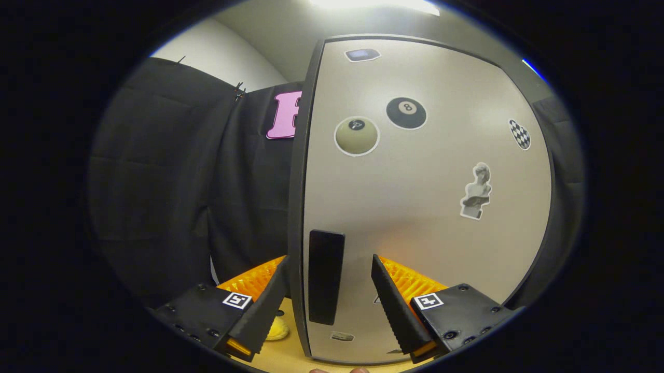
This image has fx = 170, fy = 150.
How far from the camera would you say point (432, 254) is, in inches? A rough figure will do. I'd say 5 in.
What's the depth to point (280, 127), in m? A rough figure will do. Approximately 0.83 m.
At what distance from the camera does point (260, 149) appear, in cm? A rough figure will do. The depth is 83 cm.
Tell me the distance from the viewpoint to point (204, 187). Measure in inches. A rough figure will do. It's 32 in away.
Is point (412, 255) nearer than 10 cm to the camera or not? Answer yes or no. no
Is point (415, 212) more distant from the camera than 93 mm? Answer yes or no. yes
